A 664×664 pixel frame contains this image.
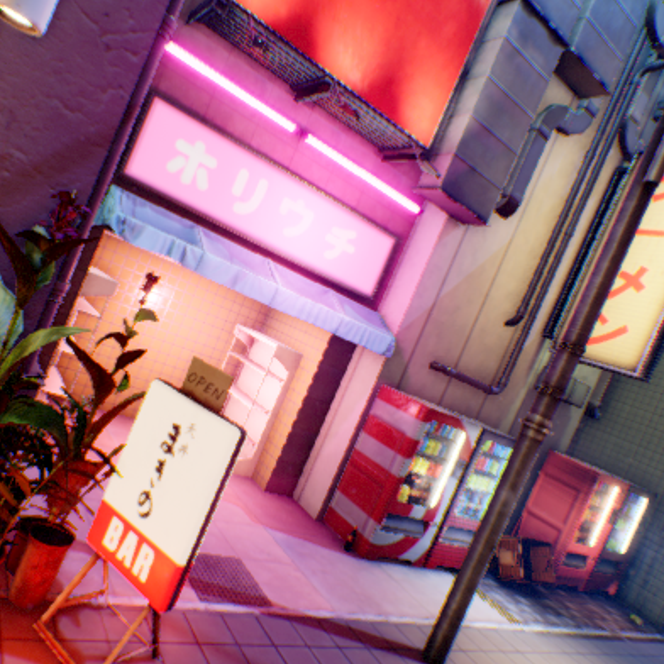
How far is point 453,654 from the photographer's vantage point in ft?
18.1

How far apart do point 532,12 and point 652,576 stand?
964cm

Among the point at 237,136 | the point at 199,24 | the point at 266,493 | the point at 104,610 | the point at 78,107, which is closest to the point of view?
the point at 78,107

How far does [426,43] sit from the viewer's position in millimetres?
6433

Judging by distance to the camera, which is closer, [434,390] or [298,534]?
[298,534]

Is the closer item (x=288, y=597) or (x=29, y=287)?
(x=29, y=287)

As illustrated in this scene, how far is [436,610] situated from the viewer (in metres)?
6.39

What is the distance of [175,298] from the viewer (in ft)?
26.9

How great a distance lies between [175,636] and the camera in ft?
12.4

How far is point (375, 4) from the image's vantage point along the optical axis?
234 inches

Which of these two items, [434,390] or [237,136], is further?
[434,390]

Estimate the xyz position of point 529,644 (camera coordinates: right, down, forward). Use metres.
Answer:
(2.24, 3.65, 6.70)

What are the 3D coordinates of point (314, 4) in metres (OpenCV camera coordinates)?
(-0.22, -3.35, 5.53)

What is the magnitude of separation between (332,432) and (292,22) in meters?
5.16

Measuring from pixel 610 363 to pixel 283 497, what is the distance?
199 inches

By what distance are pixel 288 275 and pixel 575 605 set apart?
7.14 m

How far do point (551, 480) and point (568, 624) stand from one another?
2444 millimetres

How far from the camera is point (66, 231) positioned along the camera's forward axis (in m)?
2.74

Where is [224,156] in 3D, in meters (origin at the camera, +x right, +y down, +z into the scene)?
(-1.25, -1.99, 6.02)

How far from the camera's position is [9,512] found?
315cm

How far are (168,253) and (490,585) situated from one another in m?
6.64

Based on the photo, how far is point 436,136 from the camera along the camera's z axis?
22.6ft

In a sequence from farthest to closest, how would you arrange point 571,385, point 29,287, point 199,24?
point 571,385, point 199,24, point 29,287
